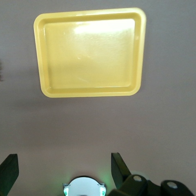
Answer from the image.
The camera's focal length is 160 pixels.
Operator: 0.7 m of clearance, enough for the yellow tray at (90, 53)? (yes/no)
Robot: Yes
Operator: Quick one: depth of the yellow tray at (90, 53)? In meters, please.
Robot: I'd estimate 0.515 m.
